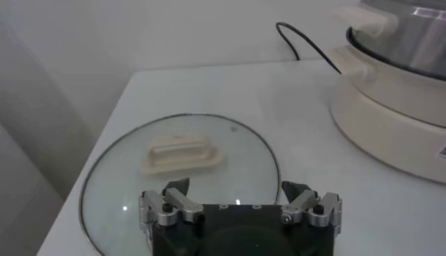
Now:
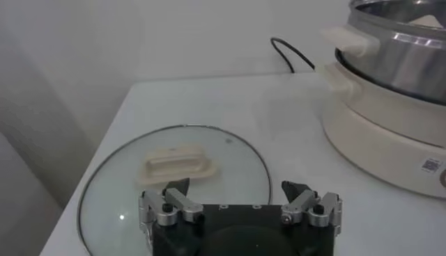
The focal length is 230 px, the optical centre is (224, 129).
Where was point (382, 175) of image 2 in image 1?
[396, 162]
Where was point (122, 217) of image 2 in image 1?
[125, 208]
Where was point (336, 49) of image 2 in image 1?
[349, 30]
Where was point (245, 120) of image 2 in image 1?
[250, 108]
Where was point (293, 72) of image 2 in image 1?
[298, 59]
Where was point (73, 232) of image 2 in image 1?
[75, 223]
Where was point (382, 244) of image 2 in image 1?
[397, 233]
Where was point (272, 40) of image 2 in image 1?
[278, 24]
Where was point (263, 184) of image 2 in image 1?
[271, 172]
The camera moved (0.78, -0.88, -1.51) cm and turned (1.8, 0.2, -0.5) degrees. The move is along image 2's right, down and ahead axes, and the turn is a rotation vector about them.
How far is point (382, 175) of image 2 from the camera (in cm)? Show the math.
Match in image 1: (396, 162)
Lens distortion: small
Corrected for the turn = (396, 162) rotated by (-1.8, -0.2, 0.5) degrees = (395, 171)
Parallax in x = 395 - 382 = 13 px
Pixels from centre = 395 - 224 = 171 px
Depth = (focal length × move right - pixels from centre × move ahead) / parallax = (230 × 0.78 - 171 × (-1.51)) / 13 = (179.4 - (-258.21)) / 13 = 437.61 / 13 = 33.7 cm
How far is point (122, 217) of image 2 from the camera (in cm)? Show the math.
Match in image 1: (125, 208)
Lens distortion: small
Corrected for the turn = (125, 208) rotated by (-1.8, -0.2, 0.5) degrees = (122, 215)
Parallax in y = 215 - 217 = -2 px, too small to triangulate
Depth ≈ 30.9 cm
